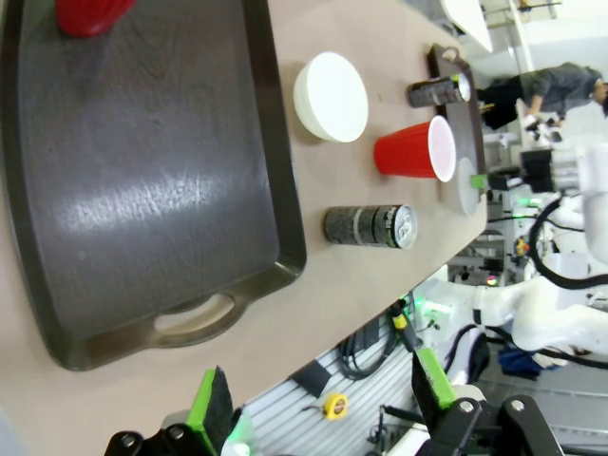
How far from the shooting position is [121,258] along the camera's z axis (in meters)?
0.267

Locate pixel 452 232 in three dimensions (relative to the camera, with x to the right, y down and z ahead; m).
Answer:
(0.358, -0.003, 0.777)

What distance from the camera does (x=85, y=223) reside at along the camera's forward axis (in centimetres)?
24.4

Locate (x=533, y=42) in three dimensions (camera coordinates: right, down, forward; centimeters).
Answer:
(270.5, -225.0, 295.6)

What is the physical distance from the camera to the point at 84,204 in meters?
0.242

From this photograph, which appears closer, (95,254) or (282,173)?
(95,254)

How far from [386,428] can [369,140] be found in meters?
0.713

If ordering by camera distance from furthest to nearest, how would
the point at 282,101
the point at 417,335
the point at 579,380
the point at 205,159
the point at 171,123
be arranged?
the point at 579,380 → the point at 417,335 → the point at 282,101 → the point at 205,159 → the point at 171,123

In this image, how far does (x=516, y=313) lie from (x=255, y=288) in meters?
0.738

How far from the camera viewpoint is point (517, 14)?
2863mm

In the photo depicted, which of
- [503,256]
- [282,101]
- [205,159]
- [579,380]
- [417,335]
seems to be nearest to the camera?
[205,159]

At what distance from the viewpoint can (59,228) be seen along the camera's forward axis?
0.747 ft

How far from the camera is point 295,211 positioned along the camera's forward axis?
381 mm

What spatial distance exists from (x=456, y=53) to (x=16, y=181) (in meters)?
0.970

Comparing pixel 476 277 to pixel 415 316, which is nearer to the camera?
pixel 415 316

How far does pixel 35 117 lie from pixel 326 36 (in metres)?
0.397

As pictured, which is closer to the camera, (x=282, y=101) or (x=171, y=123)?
(x=171, y=123)

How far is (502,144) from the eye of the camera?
6.502 feet

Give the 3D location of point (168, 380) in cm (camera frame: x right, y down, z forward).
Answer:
(-13.3, 14.5, 30.1)

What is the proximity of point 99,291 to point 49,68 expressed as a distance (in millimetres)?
195

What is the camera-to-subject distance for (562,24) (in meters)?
2.607

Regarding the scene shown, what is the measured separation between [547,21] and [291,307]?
451.0 centimetres

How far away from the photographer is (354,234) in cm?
41.1
